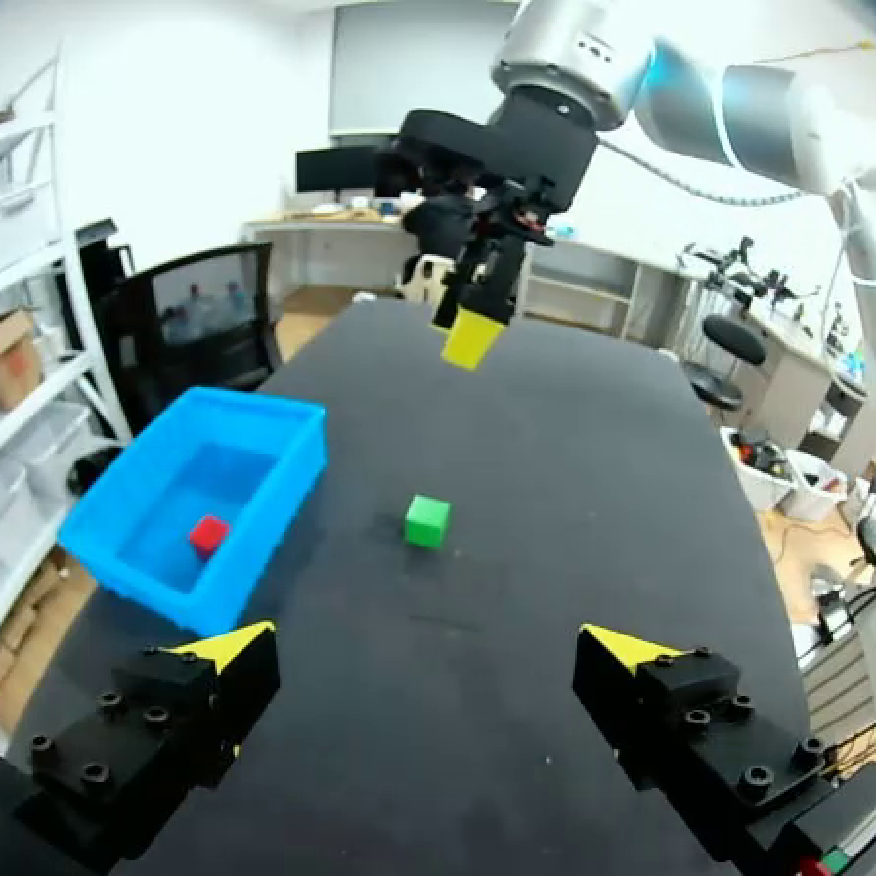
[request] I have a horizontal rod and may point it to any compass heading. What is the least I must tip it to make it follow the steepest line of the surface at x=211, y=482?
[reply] 2 degrees
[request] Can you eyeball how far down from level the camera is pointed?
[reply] 36 degrees
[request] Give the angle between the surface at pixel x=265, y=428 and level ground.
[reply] 90 degrees
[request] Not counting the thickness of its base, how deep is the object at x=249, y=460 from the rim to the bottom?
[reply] 0.07 metres
